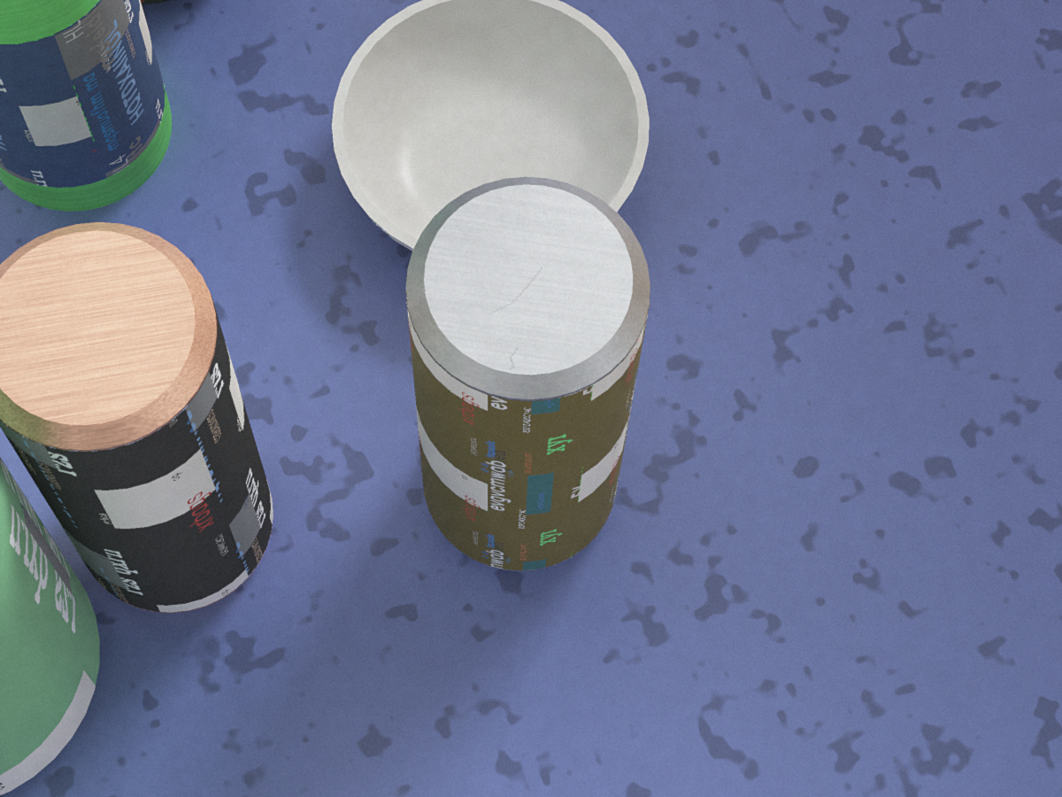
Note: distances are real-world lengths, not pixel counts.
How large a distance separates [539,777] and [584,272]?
0.517 ft

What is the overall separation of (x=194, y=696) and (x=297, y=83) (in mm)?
186

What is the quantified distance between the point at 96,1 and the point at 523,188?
0.135 metres

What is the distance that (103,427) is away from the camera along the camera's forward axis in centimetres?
43.1

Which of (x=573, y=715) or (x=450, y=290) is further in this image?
(x=573, y=715)

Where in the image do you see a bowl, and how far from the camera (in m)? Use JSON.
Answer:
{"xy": [485, 108], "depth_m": 0.608}

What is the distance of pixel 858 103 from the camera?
61.6cm

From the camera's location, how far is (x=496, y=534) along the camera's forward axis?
529 millimetres

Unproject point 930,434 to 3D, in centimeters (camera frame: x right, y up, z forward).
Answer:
(11.1, -1.0, 57.7)

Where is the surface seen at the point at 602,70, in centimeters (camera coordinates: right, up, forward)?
(2.1, 9.5, 59.7)

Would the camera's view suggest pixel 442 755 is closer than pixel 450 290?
No

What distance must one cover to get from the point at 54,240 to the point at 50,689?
11.9 centimetres

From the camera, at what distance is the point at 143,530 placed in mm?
485

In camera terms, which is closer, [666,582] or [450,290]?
[450,290]

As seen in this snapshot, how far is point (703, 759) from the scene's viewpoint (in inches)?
21.36

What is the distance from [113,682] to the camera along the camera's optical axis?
54.7 centimetres

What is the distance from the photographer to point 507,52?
608mm

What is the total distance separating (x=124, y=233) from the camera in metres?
0.448
